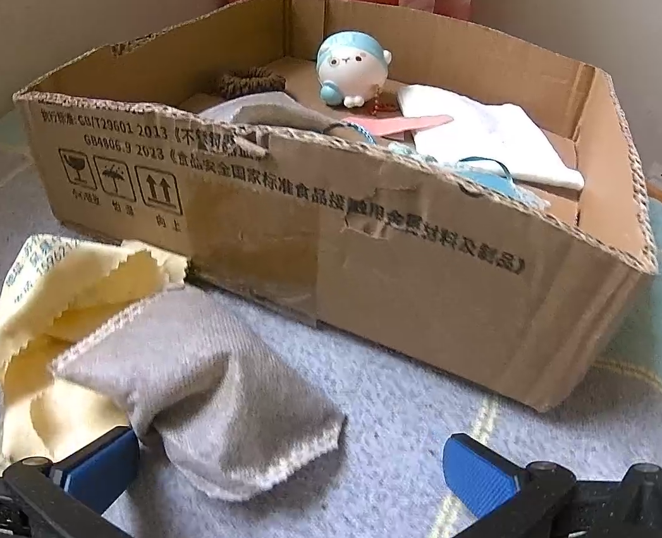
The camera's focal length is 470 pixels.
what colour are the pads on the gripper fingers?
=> blue
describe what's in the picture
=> An open box with Chinese printing holds a small round-headed figurine, a white cloth and other bits, with a grey cloth and a yellow cloth lying in front of it between two gripper fingers.
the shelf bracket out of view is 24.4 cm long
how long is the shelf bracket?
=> The shelf bracket is 24.4 cm long.
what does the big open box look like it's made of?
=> corrugated cardboard
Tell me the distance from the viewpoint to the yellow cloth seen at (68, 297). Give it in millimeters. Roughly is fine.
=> 157
